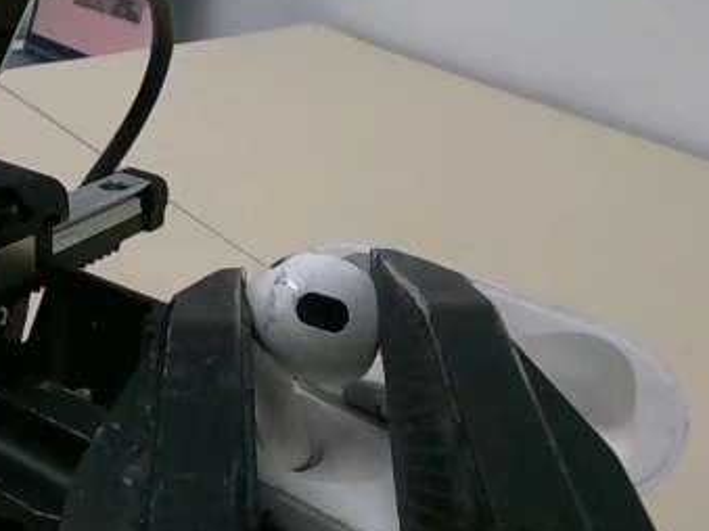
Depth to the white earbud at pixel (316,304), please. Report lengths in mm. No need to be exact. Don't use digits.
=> eighty-nine millimetres
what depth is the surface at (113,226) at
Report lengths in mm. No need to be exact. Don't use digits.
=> one hundred fifty-six millimetres
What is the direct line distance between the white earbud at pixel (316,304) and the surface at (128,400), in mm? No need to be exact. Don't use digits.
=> twenty-six millimetres
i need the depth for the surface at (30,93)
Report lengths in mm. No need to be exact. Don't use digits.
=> six hundred thirty-six millimetres
